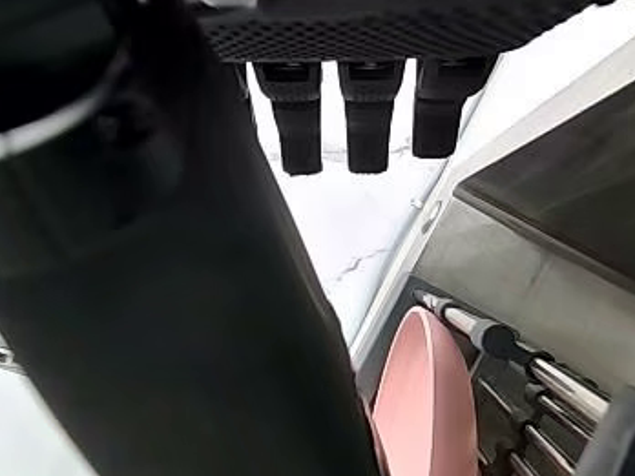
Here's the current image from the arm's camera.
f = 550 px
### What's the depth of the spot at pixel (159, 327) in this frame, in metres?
0.061

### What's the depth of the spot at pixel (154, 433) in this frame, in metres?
0.067

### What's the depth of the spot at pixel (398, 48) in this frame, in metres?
0.078

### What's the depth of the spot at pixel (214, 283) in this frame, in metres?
0.061

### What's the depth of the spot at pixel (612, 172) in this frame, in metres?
0.224

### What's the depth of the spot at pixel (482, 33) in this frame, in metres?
0.070

